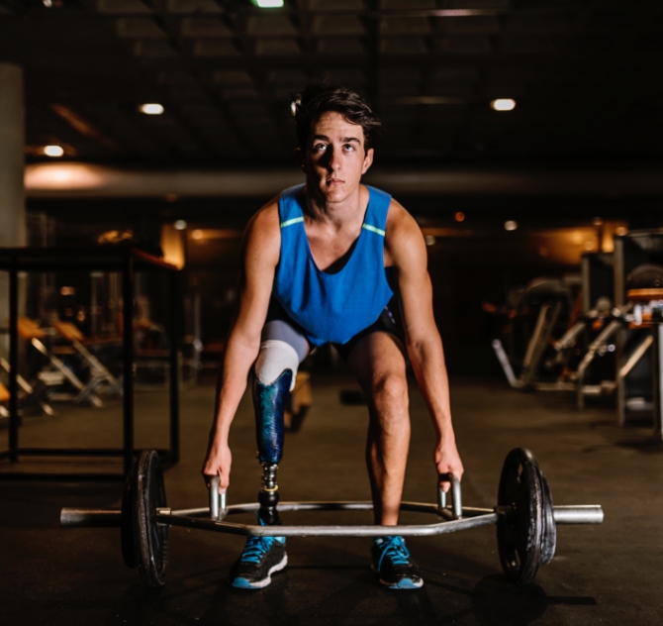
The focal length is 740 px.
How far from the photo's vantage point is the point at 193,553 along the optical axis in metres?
2.02

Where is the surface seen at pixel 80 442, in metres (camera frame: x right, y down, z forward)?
(-1.40, 0.72, 4.17)

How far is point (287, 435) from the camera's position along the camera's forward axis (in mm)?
4223

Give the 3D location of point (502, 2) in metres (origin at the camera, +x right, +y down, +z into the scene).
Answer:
(1.13, -2.06, 4.94)

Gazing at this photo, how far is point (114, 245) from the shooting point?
285 cm

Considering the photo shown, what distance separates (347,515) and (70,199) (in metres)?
7.01

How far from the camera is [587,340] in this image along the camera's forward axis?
6586mm

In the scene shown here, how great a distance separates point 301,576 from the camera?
180 cm

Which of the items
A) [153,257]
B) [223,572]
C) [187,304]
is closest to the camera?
[223,572]

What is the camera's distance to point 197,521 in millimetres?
1623

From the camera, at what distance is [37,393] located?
204 inches

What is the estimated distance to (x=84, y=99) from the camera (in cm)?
667

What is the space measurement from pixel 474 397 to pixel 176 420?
3597 mm

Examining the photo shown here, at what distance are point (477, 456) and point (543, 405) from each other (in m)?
2.46

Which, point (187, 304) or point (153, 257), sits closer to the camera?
point (153, 257)

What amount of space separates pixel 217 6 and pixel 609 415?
386 cm

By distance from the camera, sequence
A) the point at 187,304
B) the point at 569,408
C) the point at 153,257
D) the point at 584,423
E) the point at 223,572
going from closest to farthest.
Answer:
1. the point at 223,572
2. the point at 153,257
3. the point at 584,423
4. the point at 569,408
5. the point at 187,304

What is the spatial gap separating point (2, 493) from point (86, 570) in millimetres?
1158

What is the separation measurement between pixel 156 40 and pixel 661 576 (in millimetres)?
5090

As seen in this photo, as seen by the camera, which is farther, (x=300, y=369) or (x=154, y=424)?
(x=300, y=369)

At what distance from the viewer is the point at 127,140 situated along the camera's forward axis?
27.8 feet

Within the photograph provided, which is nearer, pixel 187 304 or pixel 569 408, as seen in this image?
pixel 569 408

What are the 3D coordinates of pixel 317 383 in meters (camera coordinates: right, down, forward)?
(-0.16, 0.76, 8.05)
